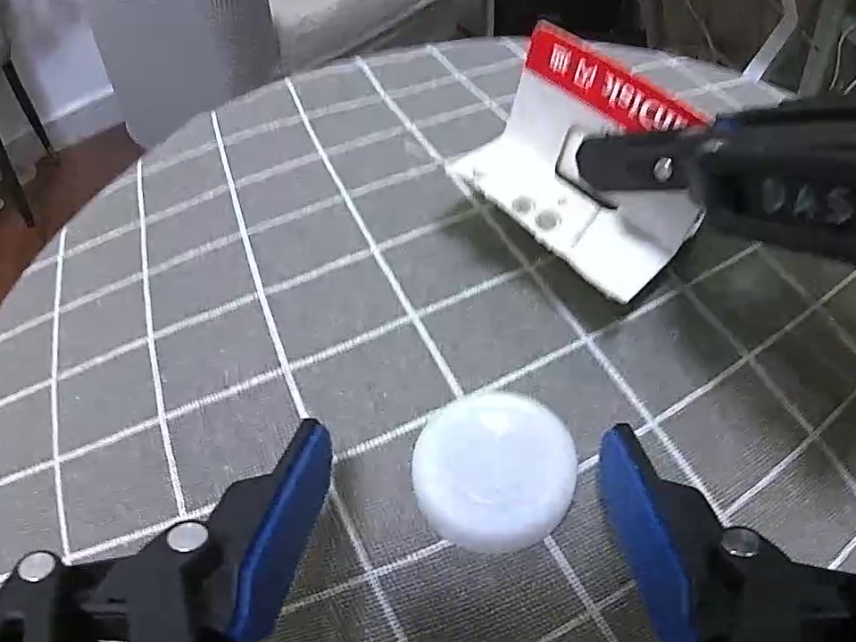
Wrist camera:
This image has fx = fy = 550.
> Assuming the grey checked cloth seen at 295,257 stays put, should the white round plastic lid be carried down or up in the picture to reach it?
up
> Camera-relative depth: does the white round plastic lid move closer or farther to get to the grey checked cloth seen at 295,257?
farther
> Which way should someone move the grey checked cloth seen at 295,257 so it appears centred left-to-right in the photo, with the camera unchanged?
right
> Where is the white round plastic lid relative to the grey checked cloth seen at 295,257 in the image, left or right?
right
